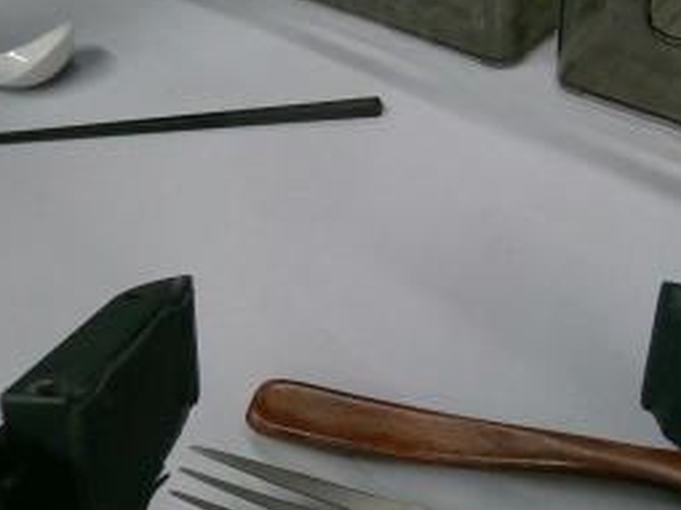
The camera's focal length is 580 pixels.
Pixel (570, 134) lies at roughly 20.2 centimeters from the camera.
As the crow flies, pixel (28, 449) to pixel (78, 217) is 19.1 centimeters.
In this image, the depth of pixel (78, 217) is roughly 23.7 centimeters.
